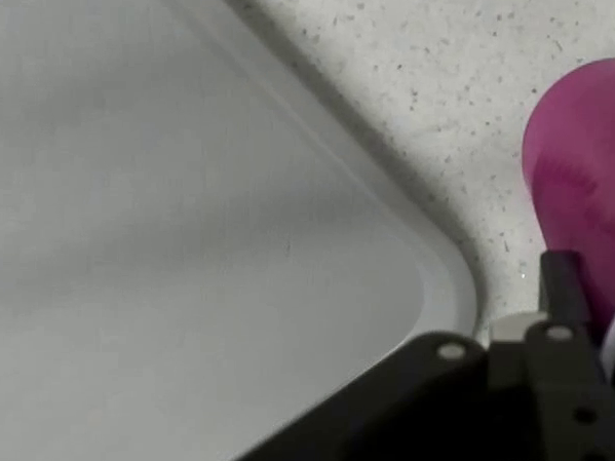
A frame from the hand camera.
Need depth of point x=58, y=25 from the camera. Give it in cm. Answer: 26.5
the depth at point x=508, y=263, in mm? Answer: 307
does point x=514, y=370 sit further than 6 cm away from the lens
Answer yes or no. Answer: Yes.
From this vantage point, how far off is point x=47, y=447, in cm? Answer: 35.9
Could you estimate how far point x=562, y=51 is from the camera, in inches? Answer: 10.4
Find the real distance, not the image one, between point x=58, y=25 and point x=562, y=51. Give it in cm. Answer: 17.2
